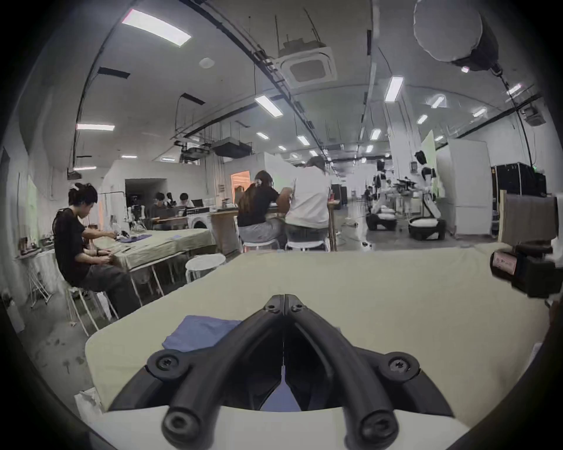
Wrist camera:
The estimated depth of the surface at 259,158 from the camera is 6.67 metres.
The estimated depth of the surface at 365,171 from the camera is 6.41 metres.
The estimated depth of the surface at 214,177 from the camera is 6.96 metres.
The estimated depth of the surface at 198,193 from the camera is 6.37 metres.
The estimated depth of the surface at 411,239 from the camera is 2.31 metres.
